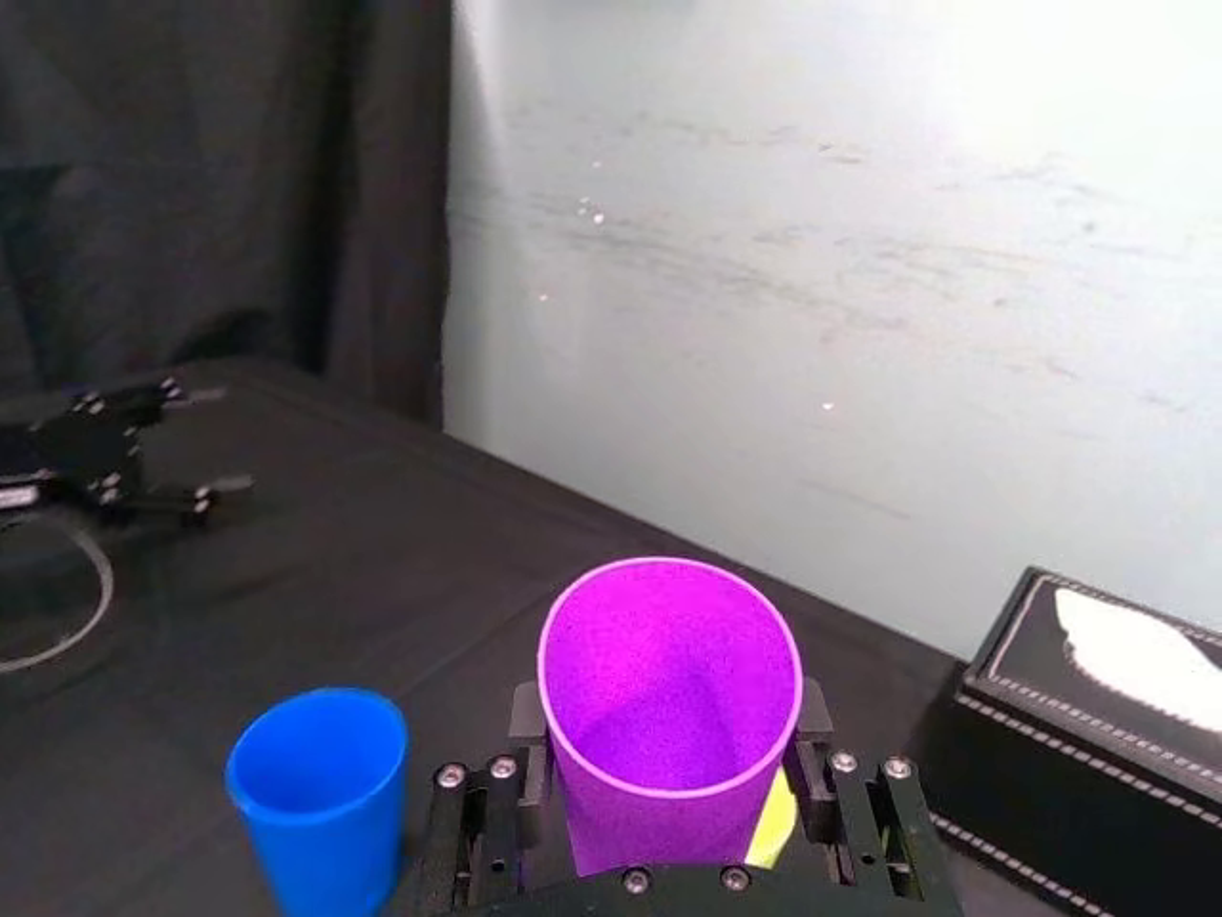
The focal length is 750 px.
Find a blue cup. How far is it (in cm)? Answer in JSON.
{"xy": [316, 765], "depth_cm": 31.9}
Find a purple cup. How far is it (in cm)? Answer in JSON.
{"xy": [669, 660], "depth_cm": 19.4}
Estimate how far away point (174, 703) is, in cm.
40.5
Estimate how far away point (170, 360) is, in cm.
83.7
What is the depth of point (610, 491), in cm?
99.6
